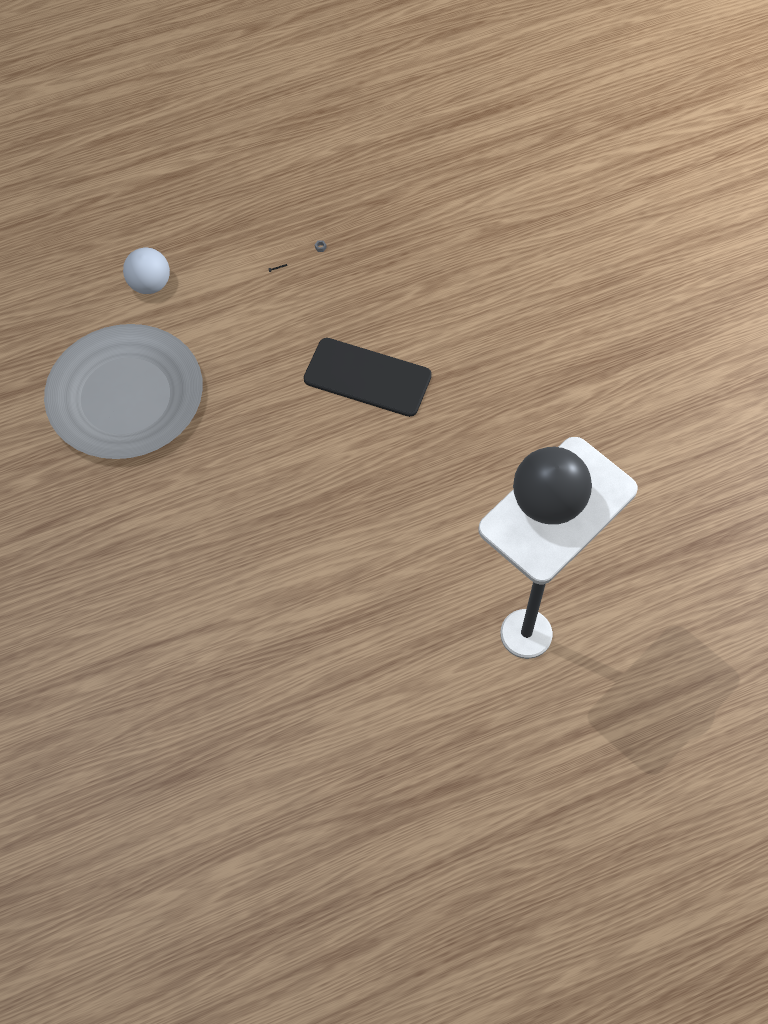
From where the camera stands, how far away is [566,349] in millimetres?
1576

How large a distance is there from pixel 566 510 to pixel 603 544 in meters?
0.394

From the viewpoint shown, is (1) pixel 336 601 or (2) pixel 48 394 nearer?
(1) pixel 336 601

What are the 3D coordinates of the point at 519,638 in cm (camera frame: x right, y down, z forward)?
(14.7, 13.7, 140.1)

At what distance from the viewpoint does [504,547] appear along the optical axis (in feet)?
3.653

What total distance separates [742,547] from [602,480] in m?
0.384

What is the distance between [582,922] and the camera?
1276 millimetres

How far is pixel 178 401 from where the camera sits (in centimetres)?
153.5

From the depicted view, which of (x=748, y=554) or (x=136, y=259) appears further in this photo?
(x=136, y=259)

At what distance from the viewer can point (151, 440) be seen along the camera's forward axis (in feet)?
4.947

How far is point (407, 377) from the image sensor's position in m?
1.550

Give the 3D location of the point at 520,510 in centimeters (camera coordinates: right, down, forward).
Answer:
(12.0, -0.1, 112.9)

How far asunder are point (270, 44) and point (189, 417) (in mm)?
619

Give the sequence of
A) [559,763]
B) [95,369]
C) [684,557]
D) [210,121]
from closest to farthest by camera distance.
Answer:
[559,763] → [684,557] → [95,369] → [210,121]

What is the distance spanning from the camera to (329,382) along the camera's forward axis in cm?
154.7

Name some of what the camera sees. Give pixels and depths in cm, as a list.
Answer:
- phone (368, 377): 155.0 cm
- ball (552, 485): 106.9 cm

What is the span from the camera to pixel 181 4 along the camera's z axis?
6.041 ft

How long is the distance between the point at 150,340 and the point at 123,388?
70 mm
